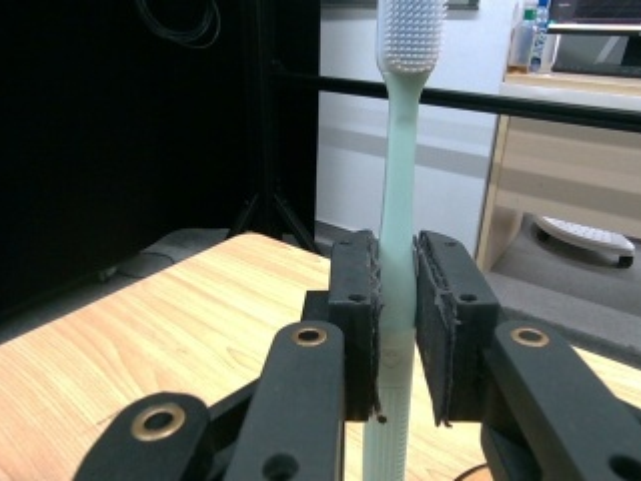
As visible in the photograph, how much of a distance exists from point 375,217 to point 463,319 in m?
1.660

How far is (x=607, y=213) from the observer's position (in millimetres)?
1241

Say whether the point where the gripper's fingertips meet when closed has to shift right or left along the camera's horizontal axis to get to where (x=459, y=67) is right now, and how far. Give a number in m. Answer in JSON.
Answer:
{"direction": "right", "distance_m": 0.395}

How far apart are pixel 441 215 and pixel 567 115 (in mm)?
650

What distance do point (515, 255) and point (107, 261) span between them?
1.544m

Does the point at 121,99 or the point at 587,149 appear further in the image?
the point at 121,99

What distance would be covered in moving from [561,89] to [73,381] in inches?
48.29

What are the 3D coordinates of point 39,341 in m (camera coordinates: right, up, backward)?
(-0.246, -0.089, -0.404)

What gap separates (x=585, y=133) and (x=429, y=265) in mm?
1383

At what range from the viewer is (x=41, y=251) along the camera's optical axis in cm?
129.0

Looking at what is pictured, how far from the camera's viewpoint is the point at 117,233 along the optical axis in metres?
1.440

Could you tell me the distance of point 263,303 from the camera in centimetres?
45.2

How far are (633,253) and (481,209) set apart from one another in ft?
2.522

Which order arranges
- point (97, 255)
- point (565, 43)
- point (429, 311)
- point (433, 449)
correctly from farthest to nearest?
point (565, 43) > point (97, 255) > point (433, 449) > point (429, 311)

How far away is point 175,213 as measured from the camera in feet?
5.168

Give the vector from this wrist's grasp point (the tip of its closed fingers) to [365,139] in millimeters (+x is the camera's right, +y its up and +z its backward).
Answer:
(154, 385, -1512)

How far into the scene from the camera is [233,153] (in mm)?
1658

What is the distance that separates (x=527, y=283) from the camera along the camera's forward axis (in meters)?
1.588

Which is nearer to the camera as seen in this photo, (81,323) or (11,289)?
(81,323)

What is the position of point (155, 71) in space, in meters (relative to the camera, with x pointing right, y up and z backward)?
(-0.495, 0.513, -1.360)

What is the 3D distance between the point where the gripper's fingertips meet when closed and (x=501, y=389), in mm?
50

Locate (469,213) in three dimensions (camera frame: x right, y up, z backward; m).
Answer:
(0.521, 0.094, -1.475)

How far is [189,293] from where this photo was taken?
0.470 m

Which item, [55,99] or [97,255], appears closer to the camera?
[55,99]

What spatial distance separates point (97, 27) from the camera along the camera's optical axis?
1207 mm

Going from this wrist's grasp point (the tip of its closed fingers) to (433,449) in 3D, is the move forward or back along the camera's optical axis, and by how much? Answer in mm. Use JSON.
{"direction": "forward", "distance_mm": 180}

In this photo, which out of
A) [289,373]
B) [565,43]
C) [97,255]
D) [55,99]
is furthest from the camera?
[565,43]
